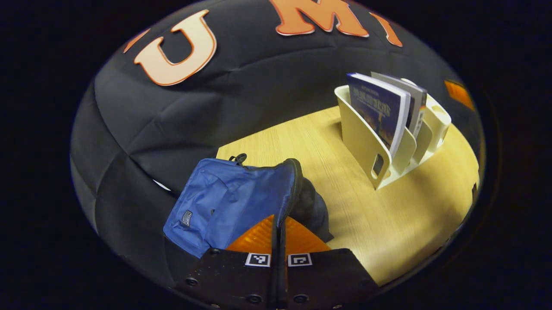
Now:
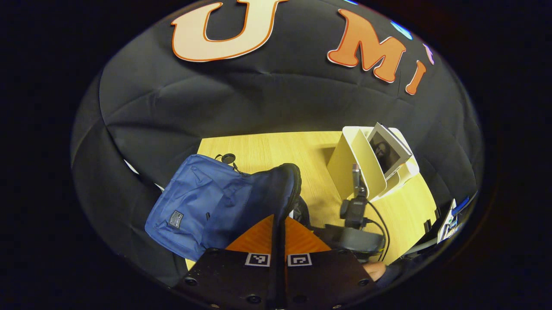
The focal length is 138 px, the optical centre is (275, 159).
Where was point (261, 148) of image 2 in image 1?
[272, 141]
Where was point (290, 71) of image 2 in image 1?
[256, 59]
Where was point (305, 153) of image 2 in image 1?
[315, 133]
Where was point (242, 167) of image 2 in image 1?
[252, 162]
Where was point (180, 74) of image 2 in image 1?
[170, 97]
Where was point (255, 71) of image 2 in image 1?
[226, 71]
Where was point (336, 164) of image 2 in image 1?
[348, 134]
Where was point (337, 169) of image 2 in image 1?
[352, 139]
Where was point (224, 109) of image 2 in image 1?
[222, 114]
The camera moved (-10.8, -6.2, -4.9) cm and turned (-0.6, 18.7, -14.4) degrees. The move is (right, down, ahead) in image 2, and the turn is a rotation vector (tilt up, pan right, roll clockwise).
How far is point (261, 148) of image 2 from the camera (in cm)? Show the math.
Same point in image 1: (272, 141)
Lens distortion: small
Corrected for the turn = (272, 141) rotated by (0.6, -18.7, 14.4) degrees = (231, 132)
Shift in x = 231 - 261 = -30 px
Pixels from centre = 231 - 275 = -44 px
Depth = (focal length * move right - pixels from centre * move ahead) / shift = (138 * (-10.8) - (-44) * (-4.9)) / (-30) = (-1490.4 - 215.6) / (-30) = -1706 / (-30) = 56.9 cm
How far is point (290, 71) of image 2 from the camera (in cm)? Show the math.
Same point in image 1: (256, 59)
Lens distortion: too large to triangulate
Depth ~ 33.1 cm
